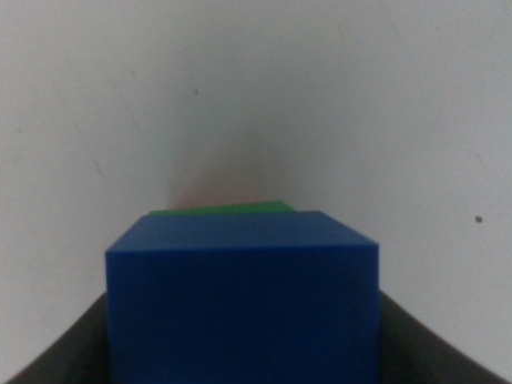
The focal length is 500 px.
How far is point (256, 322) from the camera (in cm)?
9.8
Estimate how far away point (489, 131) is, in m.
0.239
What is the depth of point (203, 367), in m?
0.098
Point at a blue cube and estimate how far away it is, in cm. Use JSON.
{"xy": [243, 299], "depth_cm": 9.8}
